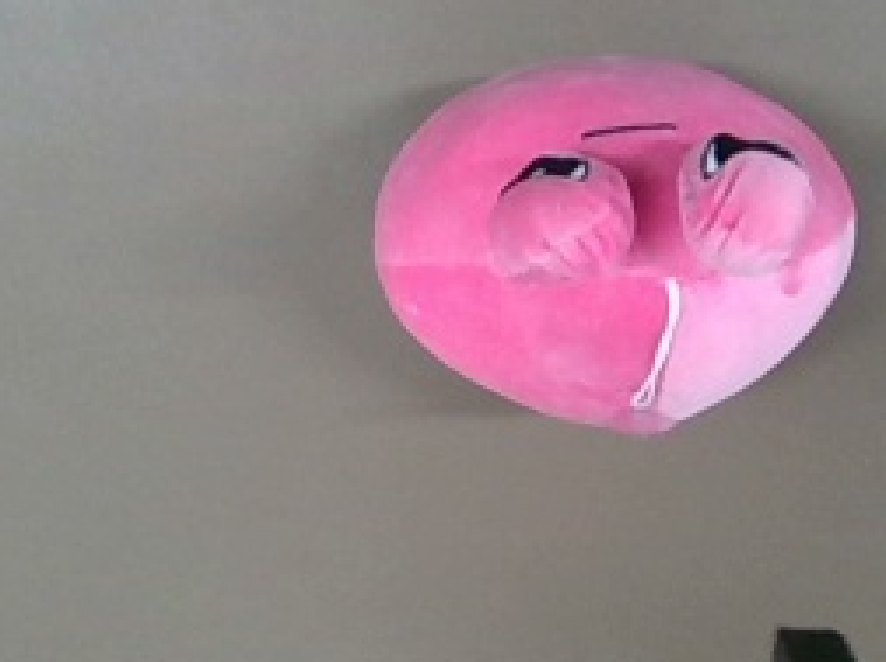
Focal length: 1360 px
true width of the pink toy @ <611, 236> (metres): 0.170
